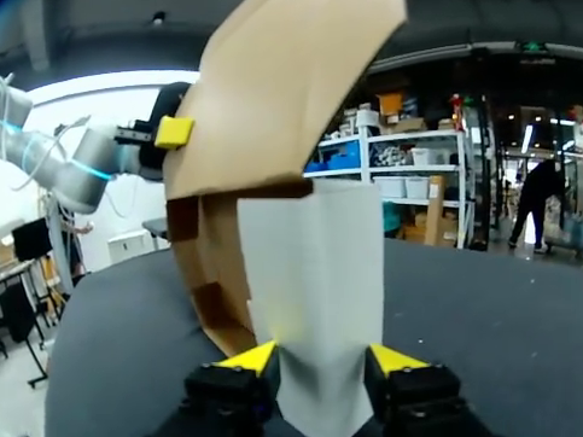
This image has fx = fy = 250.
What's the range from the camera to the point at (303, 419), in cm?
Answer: The point at (303, 419) lies at roughly 10.4 cm from the camera.
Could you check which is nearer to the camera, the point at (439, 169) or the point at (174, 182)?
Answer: The point at (439, 169) and the point at (174, 182) differ in depth, and the closer of them is the point at (174, 182).
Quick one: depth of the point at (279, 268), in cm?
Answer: The range from the camera to the point at (279, 268) is 9.4 cm.
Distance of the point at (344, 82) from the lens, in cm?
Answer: The distance between the lens and the point at (344, 82) is 7.5 cm.
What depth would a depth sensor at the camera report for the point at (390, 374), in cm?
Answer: Seen from the camera, the point at (390, 374) lies at a depth of 6.9 cm.
